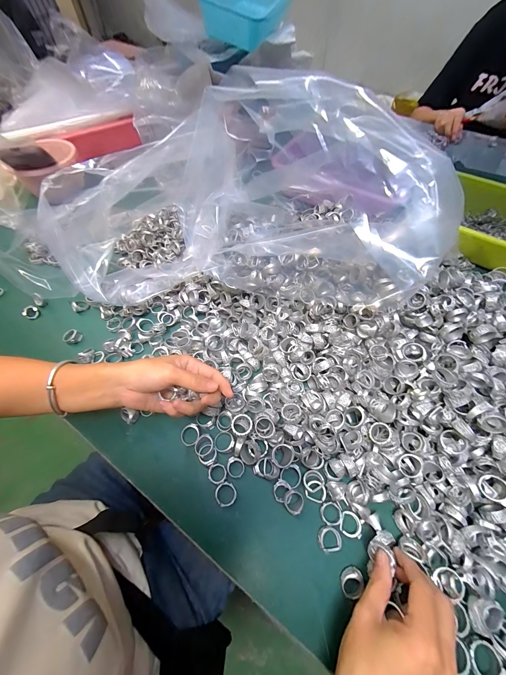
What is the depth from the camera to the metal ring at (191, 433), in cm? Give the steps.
Opposite edges: (190, 423), (190, 447)
Physical size across the view ≈ 3.0 cm
Apparent size = 447 - 423 = 24 px
Focal length ≈ 250 px
Distance from the camera = focal length × physical size / apparent size = 250 × 3.0 / 24 = 31.2 cm
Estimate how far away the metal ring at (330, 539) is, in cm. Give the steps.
Opposite edges: (329, 525), (329, 553)
Physical size across the view ≈ 3.0 cm
Apparent size = 553 - 525 = 28 px
Distance from the camera = focal length × physical size / apparent size = 250 × 3.0 / 28 = 26.8 cm
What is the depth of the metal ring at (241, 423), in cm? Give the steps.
Opposite edges: (241, 414), (241, 436)
Physical size across the view ≈ 2.8 cm
Apparent size = 436 - 414 = 22 px
Distance from the camera = focal length × physical size / apparent size = 250 × 2.8 / 22 = 31.8 cm
